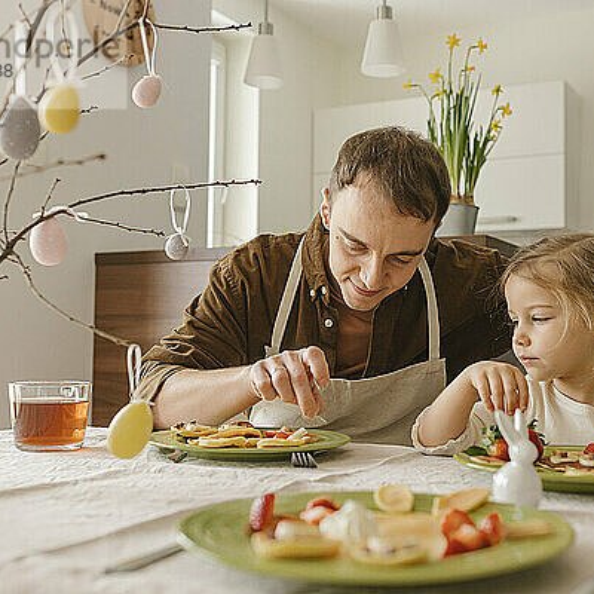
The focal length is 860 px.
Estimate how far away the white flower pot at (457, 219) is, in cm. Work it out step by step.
Endpoints: (436, 231), (475, 231)
Real size ≈ 9.9 cm
Apparent size = 475 - 436 = 39 px
Depth = focal length · real size / apparent size = 860 · 9.9 / 39 = 218.3 cm
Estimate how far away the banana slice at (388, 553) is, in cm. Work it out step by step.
Endpoints: (348, 551), (427, 551)
Real size ≈ 4.8 cm
Apparent size = 427 - 348 = 79 px
Depth = focal length · real size / apparent size = 860 · 4.8 / 79 = 52.3 cm
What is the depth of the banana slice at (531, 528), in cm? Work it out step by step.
Endpoints: (504, 531), (552, 527)
Real size ≈ 3.3 cm
Apparent size = √((552 - 504)² + (531 - 527)²) = 48 px
Depth = focal length · real size / apparent size = 860 · 3.3 / 48 = 59.1 cm
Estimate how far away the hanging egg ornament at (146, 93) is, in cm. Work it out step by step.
Endpoints: (146, 74), (146, 109)
Real size ≈ 3.5 cm
Apparent size = 109 - 74 = 35 px
Depth = focal length · real size / apparent size = 860 · 3.5 / 35 = 86.0 cm
